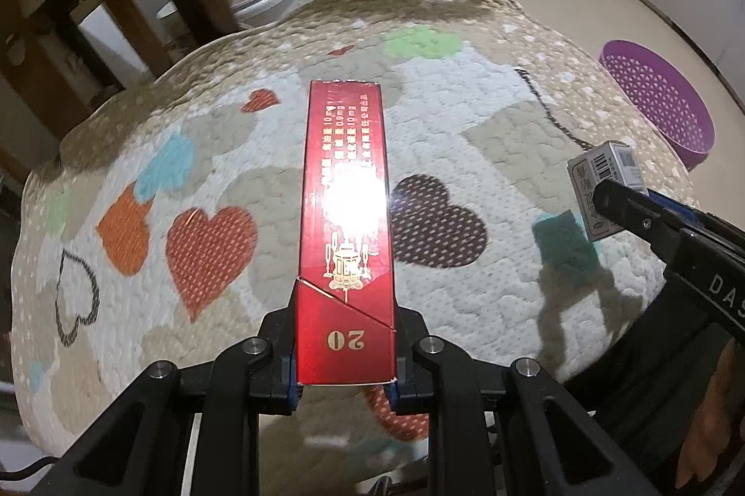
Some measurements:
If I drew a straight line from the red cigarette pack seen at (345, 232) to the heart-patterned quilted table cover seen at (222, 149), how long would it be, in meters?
0.248m
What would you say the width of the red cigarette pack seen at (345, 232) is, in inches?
0.9in
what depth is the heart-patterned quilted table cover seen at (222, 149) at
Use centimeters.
28.7cm
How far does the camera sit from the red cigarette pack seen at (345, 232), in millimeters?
76mm
